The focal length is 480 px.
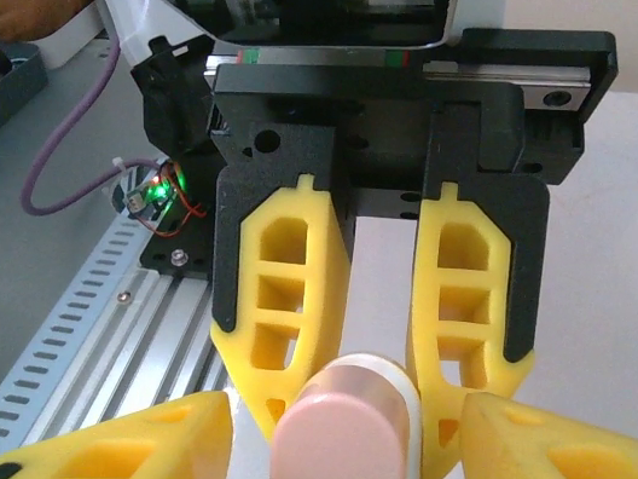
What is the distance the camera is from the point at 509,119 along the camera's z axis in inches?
3.88

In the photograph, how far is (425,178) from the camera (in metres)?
0.100

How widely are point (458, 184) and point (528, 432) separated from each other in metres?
0.050

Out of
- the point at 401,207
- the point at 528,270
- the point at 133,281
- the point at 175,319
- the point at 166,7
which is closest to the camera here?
the point at 528,270

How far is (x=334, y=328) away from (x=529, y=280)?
0.046m

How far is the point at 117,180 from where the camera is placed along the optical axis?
0.470 m

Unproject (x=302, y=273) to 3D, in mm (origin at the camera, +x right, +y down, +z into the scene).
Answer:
(-3, 8, 104)

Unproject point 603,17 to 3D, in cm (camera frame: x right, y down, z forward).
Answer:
(34.9, -27.2, 56.5)

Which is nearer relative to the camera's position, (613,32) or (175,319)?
(175,319)

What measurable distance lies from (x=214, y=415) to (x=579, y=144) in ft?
0.345

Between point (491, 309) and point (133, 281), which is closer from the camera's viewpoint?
point (491, 309)

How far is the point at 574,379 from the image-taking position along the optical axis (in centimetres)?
30.3

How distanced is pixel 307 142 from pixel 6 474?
0.261 feet

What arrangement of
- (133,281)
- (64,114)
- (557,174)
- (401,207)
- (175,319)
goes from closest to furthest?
(557,174), (401,207), (175,319), (133,281), (64,114)

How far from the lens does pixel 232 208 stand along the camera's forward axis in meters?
0.108

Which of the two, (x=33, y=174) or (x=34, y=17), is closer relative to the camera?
(x=33, y=174)

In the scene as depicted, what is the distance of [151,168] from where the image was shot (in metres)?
0.476

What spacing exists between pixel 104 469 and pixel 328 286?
5.4 cm

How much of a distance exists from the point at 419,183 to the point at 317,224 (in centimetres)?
4.6

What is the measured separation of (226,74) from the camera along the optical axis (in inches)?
4.41

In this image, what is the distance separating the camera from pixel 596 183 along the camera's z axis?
43.2 centimetres

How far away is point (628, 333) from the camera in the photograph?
323 millimetres

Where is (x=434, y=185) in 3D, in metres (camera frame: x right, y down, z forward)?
(0.024, -0.011, 0.099)
